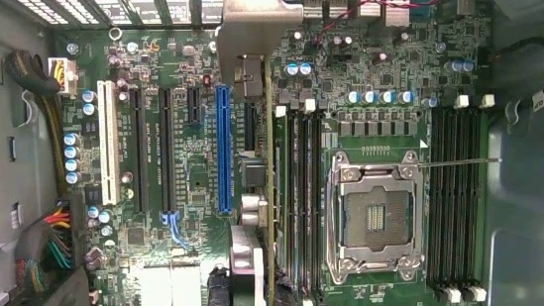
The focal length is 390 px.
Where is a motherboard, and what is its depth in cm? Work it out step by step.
Pixel: (380, 104)
Edge pixels: (86, 204), (484, 177)
Size in pixels = sqrt((484 - 86)**2 + (204 - 177)**2) = 399 px
Actual size ~ 30.5 cm
Distance = focal length * actual size / size in pixels = 390 * 30.5 / 399 = 29.8 cm
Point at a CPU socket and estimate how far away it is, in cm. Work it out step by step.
Pixel: (373, 200)
Edge pixels: (374, 164), (374, 271)
Size in pixels = 271 - 164 = 107 px
Actual size ~ 8.3 cm
Distance = focal length * actual size / size in pixels = 390 * 8.3 / 107 = 30.3 cm
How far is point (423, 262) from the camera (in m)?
0.306
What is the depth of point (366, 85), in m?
0.291
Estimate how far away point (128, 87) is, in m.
0.277
